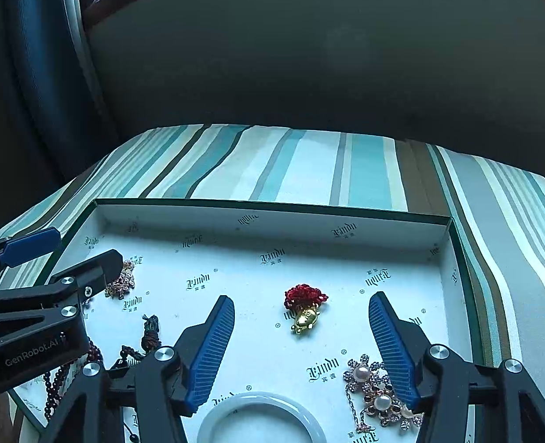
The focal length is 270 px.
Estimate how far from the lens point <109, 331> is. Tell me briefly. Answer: Maybe 0.172 m.
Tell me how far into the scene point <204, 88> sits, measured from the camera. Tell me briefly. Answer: I'd say 0.623 m.
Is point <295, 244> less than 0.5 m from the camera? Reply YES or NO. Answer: YES
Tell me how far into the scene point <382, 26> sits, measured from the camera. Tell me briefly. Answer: I'd estimate 0.398 m.
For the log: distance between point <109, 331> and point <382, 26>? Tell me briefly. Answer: Roughly 0.623 m.
